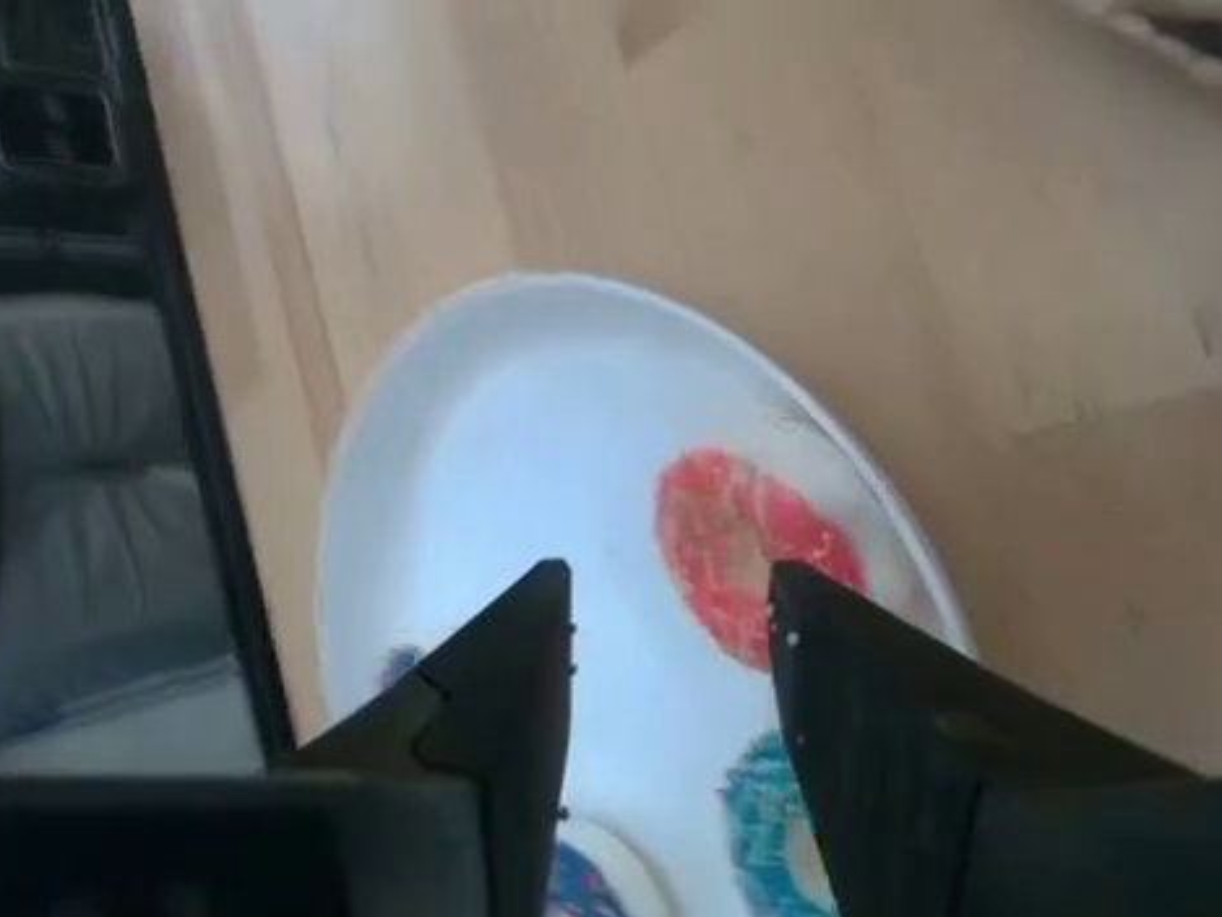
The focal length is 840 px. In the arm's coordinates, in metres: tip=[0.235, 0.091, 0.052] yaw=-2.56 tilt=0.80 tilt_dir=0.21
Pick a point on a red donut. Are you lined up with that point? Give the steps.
Red donut: at (736, 553)
Going straight down, the gripper lands at: (864, 551)
Error right in the picture ~ -0.022 m
Error up in the picture ~ -0.002 m
Picture right, in the arm's axes = (cos(yaw), sin(yaw)) = (cos(-2.56), sin(-2.56)) = (-0.836, -0.549)
Picture up, in the arm's axes = (-sin(yaw), cos(yaw)) = (0.549, -0.836)
Move = error right * picture right + error up * picture up = -0.022 * (-0.836, -0.549) + (-0.002) * (0.549, -0.836) = (0.017, 0.014) m
New position = tip + move = (0.235, 0.091) + (0.017, 0.014) = (0.252, 0.105) m
Length of the move = sqrt(0.017**2 + 0.014**2) = 0.022 m
Lined up (within 0.02 m)? 0.022 >= 0.02, so no
